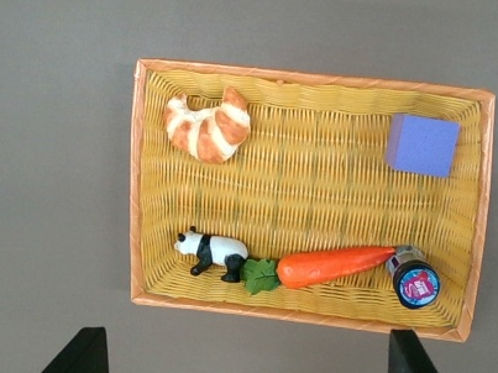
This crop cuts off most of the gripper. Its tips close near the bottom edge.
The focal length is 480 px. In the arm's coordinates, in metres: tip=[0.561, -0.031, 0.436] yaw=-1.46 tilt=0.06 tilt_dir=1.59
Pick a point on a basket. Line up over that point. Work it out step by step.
Basket: pixel (308, 184)
Going straight down, the gripper lands at: (292, 198)
Gap right in the picture ≈ 0.019 m
Gap up in the picture ≈ 0.017 m
Picture right, in the arm's axes = (cos(yaw), sin(yaw)) = (cos(-1.46), sin(-1.46)) = (0.111, -0.994)
Picture up, in the arm's axes = (-sin(yaw), cos(yaw)) = (0.994, 0.111)
Move = gap right × picture right + gap up × picture up = 0.019 × (0.111, -0.994) + 0.017 × (0.994, 0.111) = (0.019, -0.017) m
Goal = tip + move = (0.561, -0.031) + (0.019, -0.017) = (0.580, -0.048) m
Distance to move = √(0.019² + (-0.017)²) = 0.025 m
Lined up before the move (within 0.02 m)? 0.025 ≥ 0.02, so no
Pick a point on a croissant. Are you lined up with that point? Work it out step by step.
Croissant: pixel (209, 134)
Going straight down, the gripper lands at: (292, 198)
Gap right in the picture ≈ -0.093 m
Gap up in the picture ≈ 0.081 m
Picture right, in the arm's axes = (cos(yaw), sin(yaw)) = (cos(-1.46), sin(-1.46)) = (0.111, -0.994)
Picture up, in the arm's axes = (-sin(yaw), cos(yaw)) = (0.994, 0.111)
Move = gap right × picture right + gap up × picture up = -0.093 × (0.111, -0.994) + 0.081 × (0.994, 0.111) = (0.070, 0.101) m
Goal = tip + move = (0.561, -0.031) + (0.070, 0.101) = (0.631, 0.070) m
Distance to move = √(0.070² + 0.101²) = 0.123 m
Lined up (within 0.02 m)? 0.123 ≥ 0.02, so no
